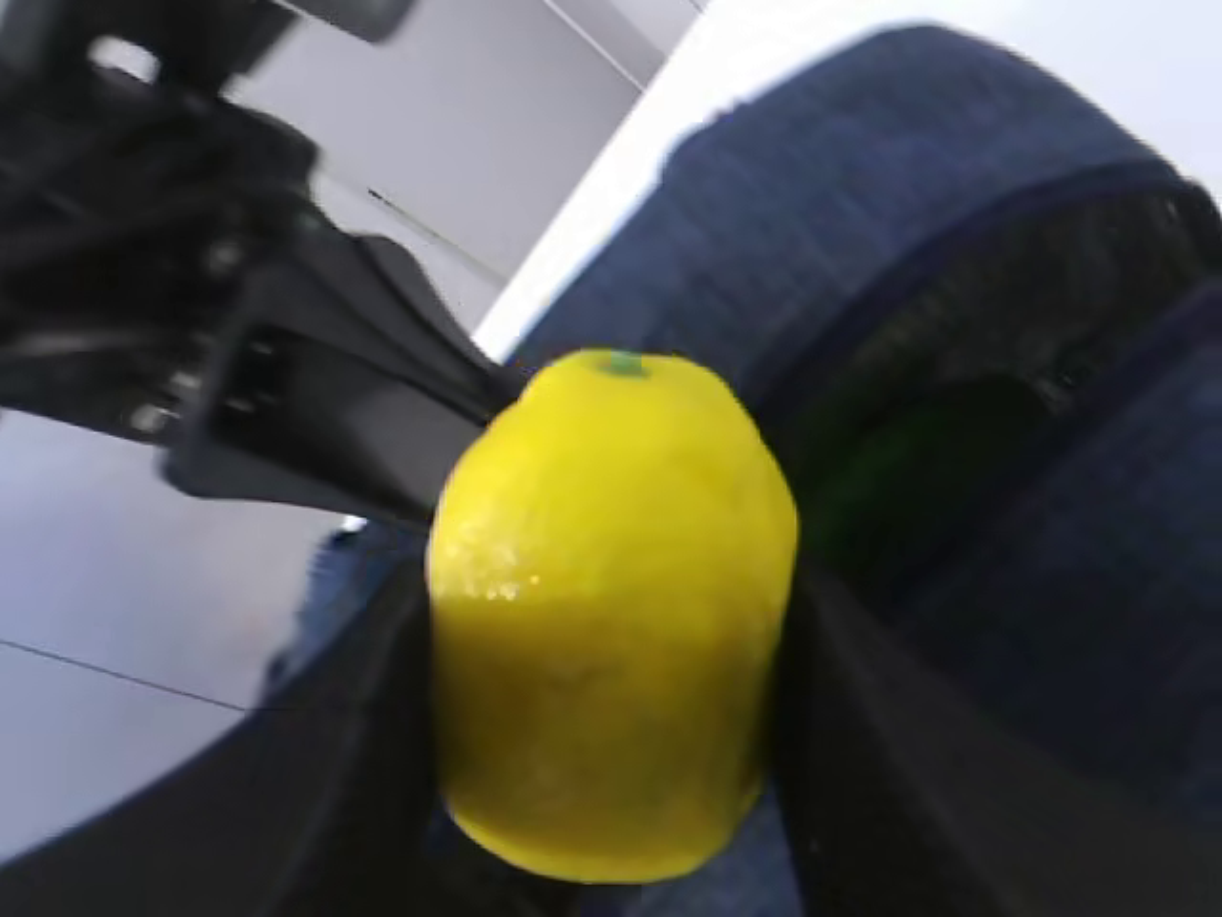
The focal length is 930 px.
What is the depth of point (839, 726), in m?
0.09
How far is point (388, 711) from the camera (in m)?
0.09
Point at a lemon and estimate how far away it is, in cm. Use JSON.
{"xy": [613, 545], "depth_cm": 9.9}
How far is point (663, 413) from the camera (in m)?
0.11
